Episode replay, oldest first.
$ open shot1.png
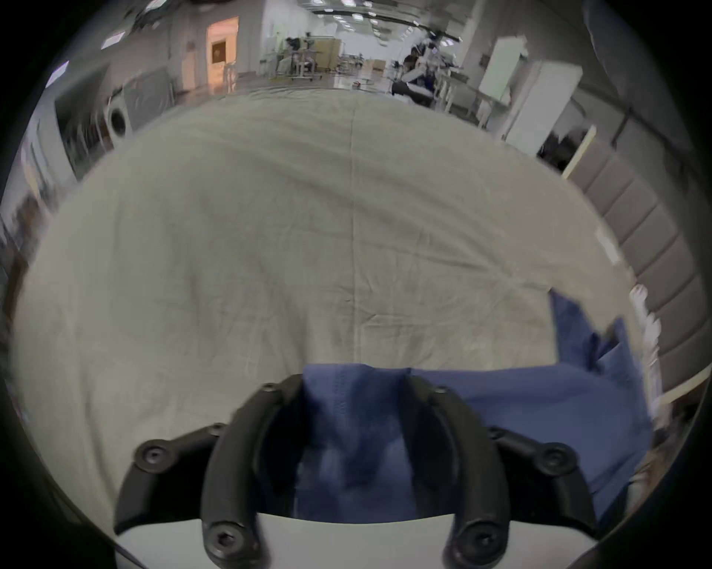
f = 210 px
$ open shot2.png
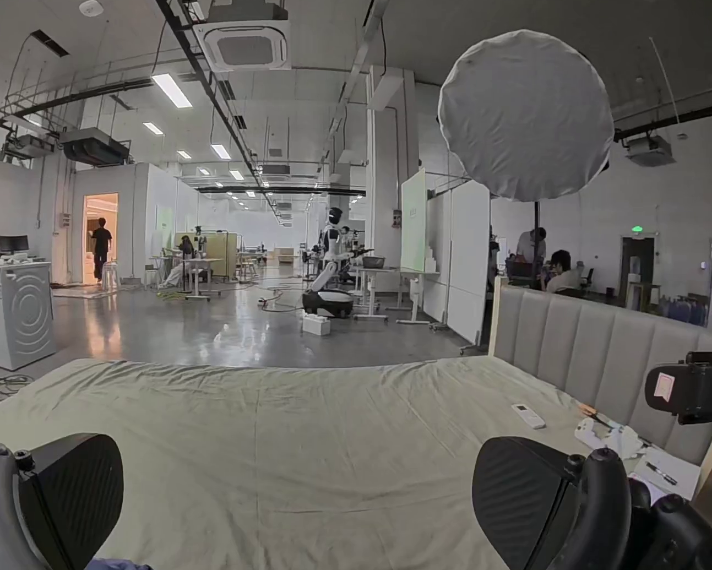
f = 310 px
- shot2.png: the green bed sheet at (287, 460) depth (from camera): 638 mm
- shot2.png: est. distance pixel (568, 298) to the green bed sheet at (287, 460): 1100 mm
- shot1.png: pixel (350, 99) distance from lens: 378 mm
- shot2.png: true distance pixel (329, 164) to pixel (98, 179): 5806 mm
